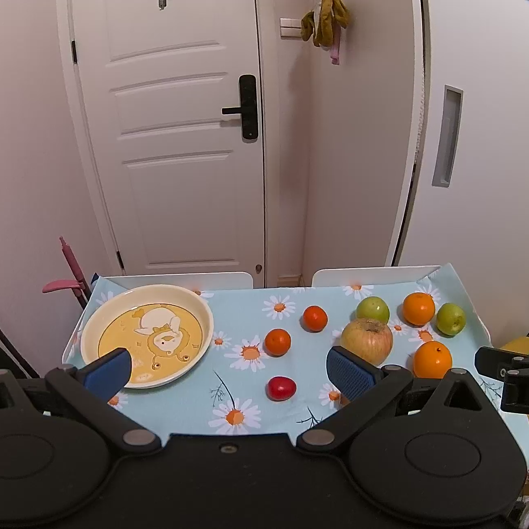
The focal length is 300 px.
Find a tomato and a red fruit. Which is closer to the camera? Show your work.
Tomato: at (314, 318), depth ≈ 43.7 cm
Red fruit: at (280, 388), depth ≈ 35.4 cm
Comparison: 35.4 < 43.7
Answer: red fruit
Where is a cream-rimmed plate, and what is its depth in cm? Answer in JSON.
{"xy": [165, 324], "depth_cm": 47.6}
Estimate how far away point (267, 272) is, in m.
1.617
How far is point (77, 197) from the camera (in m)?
1.220
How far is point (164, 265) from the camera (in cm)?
160.0
